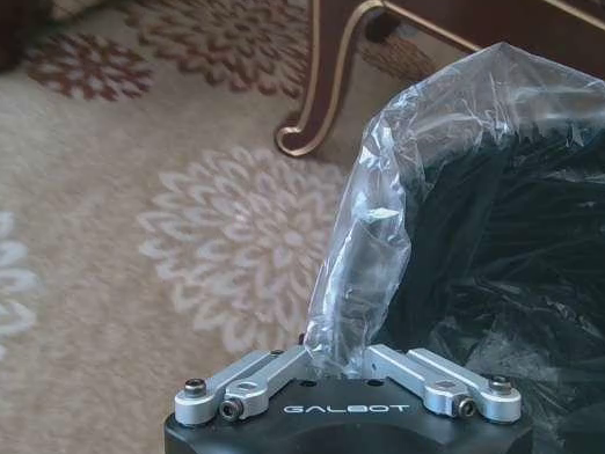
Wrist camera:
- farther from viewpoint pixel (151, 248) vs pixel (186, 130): Pixel (186, 130).
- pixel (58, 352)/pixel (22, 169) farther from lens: Pixel (22, 169).
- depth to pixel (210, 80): 932 mm.
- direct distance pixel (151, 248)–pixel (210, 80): 452 mm.
